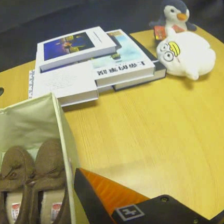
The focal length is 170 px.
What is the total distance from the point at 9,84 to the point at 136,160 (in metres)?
0.537

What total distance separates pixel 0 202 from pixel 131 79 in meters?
0.447

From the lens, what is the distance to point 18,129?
0.968 ft

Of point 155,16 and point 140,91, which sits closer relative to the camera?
point 140,91

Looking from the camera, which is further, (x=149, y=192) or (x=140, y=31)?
(x=140, y=31)

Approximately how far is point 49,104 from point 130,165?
217 millimetres

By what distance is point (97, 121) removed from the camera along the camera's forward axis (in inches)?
16.37

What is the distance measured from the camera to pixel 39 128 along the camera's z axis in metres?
0.310

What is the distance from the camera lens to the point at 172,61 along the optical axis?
45.6cm

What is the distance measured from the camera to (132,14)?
2.220 ft

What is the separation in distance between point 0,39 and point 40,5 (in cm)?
25.0

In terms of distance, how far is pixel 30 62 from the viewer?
2.046 ft

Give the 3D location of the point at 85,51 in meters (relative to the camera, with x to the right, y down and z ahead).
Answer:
(-0.063, -0.192, 0.452)

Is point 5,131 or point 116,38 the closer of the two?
point 5,131

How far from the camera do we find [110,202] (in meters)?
0.100

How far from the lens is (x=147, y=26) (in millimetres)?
747

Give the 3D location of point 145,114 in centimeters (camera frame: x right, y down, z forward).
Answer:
(8.5, 0.6, 42.4)
